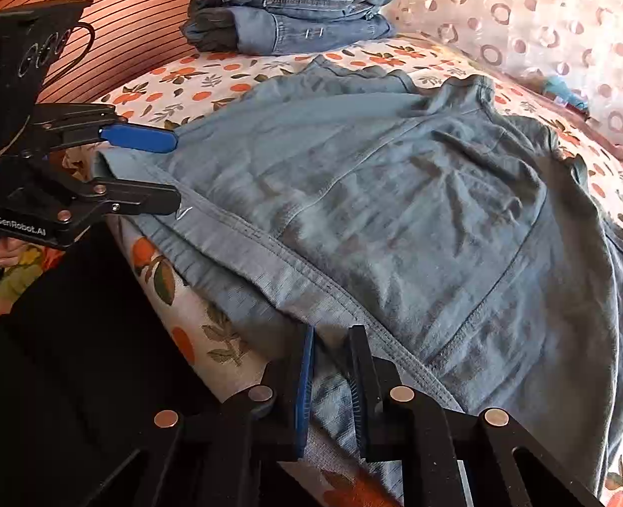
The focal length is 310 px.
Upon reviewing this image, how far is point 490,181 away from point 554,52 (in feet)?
6.551

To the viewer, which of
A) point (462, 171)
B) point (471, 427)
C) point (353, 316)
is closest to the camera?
point (471, 427)

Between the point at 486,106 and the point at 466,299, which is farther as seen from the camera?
the point at 486,106

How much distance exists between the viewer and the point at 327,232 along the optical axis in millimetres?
161

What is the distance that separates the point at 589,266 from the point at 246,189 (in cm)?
22.7

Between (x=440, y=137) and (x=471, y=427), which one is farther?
(x=440, y=137)

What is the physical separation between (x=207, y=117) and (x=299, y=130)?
0.082 metres

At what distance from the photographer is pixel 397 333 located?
0.124 m

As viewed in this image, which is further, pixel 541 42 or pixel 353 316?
pixel 541 42

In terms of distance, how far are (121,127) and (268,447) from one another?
0.222 metres

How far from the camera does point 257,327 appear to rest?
135 millimetres

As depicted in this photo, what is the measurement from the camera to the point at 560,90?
1240 mm

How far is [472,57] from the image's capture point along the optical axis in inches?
62.84

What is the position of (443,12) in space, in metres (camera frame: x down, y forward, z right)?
(-1.600, 1.489, 0.845)

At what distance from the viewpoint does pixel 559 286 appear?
14.4 cm

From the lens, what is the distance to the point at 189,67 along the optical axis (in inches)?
13.53

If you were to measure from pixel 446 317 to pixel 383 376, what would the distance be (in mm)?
60

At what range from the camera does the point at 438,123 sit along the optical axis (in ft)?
0.796

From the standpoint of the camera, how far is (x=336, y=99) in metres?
0.259

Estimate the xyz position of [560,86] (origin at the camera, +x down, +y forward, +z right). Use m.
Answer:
(-1.021, 1.243, 1.481)

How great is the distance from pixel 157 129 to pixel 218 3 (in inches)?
10.38

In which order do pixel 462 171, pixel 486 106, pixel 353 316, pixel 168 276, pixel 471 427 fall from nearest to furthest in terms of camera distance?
pixel 471 427, pixel 353 316, pixel 168 276, pixel 462 171, pixel 486 106

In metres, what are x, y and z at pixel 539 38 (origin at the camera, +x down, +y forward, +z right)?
(-1.308, 1.178, 1.348)
